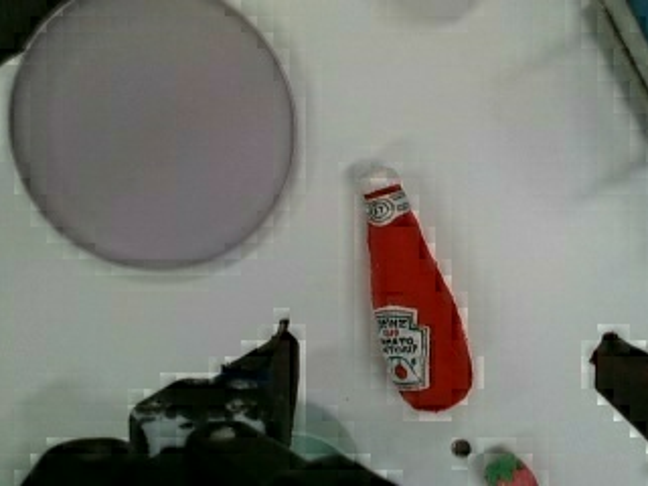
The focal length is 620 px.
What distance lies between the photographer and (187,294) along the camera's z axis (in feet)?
1.791

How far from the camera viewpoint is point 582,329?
0.553 meters

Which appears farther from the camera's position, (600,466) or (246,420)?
(600,466)

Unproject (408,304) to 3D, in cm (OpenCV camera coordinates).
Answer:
(7.0, 5.1, 52.0)

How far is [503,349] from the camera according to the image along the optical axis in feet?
1.810

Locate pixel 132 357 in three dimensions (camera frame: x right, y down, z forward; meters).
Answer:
(-0.166, 0.099, 0.545)

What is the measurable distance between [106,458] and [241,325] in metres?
0.456

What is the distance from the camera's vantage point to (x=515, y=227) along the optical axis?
1.819ft

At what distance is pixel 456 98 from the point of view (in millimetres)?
557

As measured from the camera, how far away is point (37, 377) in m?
0.542

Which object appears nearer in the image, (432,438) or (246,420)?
(246,420)

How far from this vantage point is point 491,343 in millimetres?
552

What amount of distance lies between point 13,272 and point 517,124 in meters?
0.461

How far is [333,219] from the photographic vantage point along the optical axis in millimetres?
556

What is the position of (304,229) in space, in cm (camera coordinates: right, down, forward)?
(-1.7, -1.2, 55.1)

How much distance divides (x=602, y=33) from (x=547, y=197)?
15.8 centimetres

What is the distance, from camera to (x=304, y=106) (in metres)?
0.555

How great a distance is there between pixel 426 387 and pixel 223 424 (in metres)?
0.438

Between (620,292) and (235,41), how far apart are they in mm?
396

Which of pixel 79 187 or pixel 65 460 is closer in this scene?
pixel 65 460

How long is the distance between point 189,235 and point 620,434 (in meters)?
0.411
